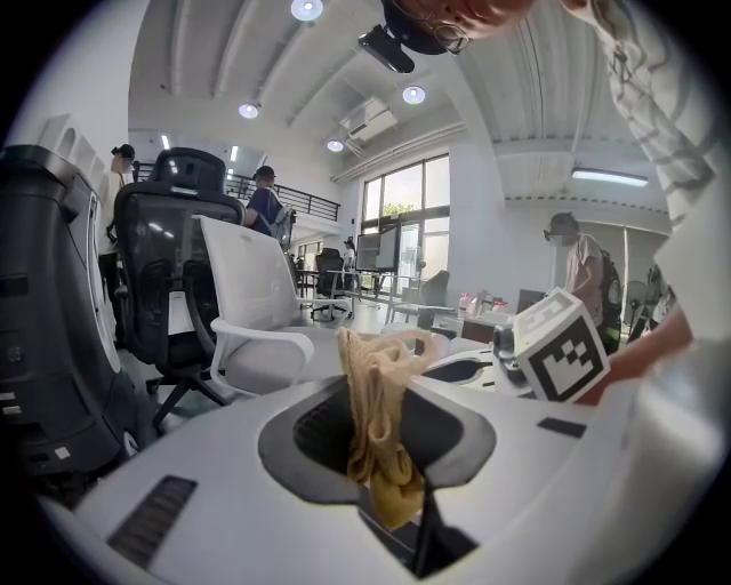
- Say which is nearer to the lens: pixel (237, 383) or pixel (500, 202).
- Pixel (237, 383).
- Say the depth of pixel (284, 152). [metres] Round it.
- 4.5 m.
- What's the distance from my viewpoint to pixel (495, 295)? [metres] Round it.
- 3.3 m.
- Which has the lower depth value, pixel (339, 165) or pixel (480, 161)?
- Pixel (480, 161).
